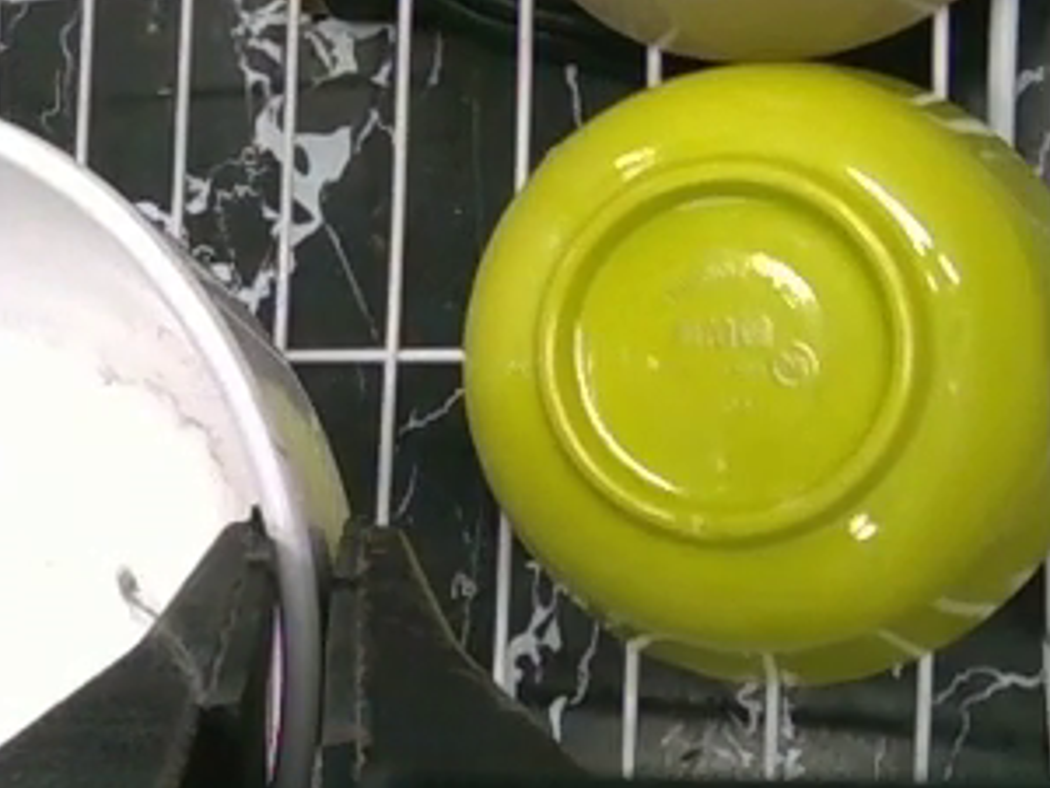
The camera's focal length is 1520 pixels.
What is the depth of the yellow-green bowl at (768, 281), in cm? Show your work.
True size ≈ 9.8 cm
Opposite edges: (763, 68), (763, 670)
Apparent size = 670 − 68 = 602 px
Distance from the camera = focal length × true size / apparent size = 1520 × 9.8 / 602 = 24.7 cm
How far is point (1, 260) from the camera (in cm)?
16.8
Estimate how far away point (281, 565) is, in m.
0.130
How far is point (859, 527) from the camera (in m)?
0.228
